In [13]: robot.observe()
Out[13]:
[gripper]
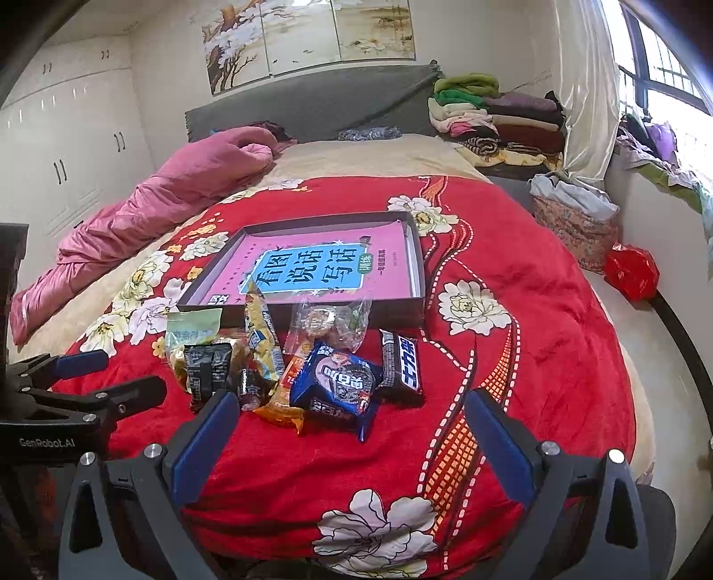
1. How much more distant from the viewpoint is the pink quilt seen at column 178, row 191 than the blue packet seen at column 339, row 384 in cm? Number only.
49.0
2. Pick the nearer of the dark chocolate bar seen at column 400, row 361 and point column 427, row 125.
dark chocolate bar seen at column 400, row 361
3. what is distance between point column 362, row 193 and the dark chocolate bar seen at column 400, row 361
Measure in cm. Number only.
48.4
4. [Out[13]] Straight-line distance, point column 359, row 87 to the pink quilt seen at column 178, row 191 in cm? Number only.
167.9
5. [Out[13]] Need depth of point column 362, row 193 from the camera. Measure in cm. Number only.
59.0
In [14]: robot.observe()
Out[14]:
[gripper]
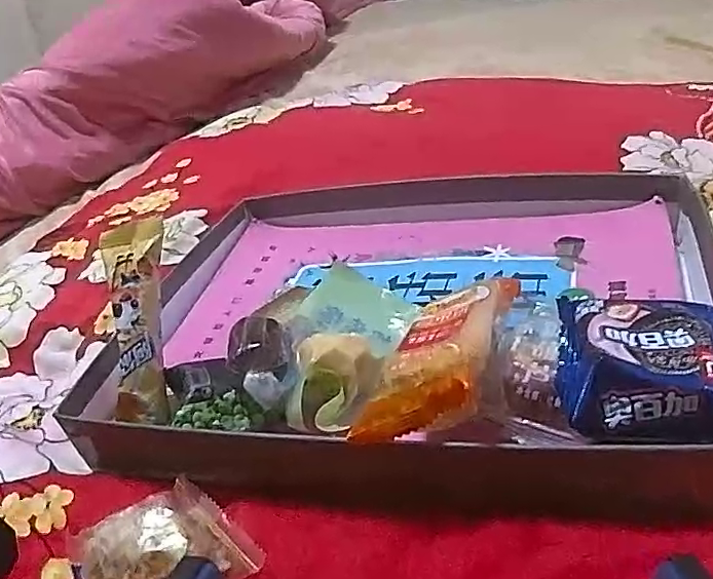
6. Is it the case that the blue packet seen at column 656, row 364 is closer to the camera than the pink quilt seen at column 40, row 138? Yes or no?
yes
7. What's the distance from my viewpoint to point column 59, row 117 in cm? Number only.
77.8
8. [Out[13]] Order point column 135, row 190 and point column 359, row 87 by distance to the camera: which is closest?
point column 135, row 190
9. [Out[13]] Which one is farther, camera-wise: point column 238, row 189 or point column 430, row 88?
point column 430, row 88
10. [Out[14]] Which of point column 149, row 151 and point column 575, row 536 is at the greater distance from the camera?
point column 149, row 151
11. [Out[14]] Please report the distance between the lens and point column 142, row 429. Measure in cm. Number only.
25.5
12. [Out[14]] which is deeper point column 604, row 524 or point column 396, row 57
point column 396, row 57
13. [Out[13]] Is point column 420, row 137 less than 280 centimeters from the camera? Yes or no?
yes
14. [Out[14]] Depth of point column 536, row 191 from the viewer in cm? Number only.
38.5
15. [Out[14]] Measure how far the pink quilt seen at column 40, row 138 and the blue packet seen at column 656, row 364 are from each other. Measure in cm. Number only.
81.3
